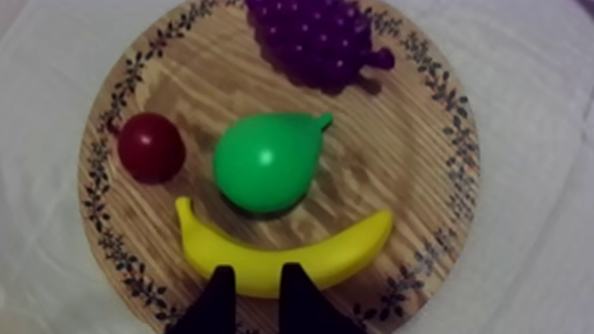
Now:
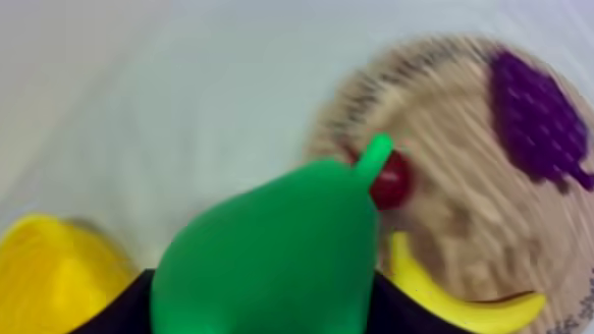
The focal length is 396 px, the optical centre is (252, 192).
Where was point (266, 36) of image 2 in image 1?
[45, 61]
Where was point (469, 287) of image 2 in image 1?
[287, 234]
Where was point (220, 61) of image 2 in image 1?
[14, 98]
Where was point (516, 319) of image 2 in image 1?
[351, 247]
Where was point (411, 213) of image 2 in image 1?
[191, 173]
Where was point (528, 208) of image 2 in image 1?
[333, 123]
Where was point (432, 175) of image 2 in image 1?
[208, 128]
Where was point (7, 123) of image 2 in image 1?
out of view
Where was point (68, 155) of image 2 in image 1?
out of view
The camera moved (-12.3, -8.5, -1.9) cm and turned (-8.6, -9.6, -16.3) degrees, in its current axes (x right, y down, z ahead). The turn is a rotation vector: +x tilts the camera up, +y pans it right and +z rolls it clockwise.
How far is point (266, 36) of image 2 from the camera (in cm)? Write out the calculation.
Same point in image 1: (45, 61)
Lens distortion: too large to triangulate
Depth by eye: about 39.5 cm
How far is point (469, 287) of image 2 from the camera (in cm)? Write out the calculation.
Same point in image 1: (287, 234)
Lens distortion: too large to triangulate
Depth by eye: about 31.0 cm
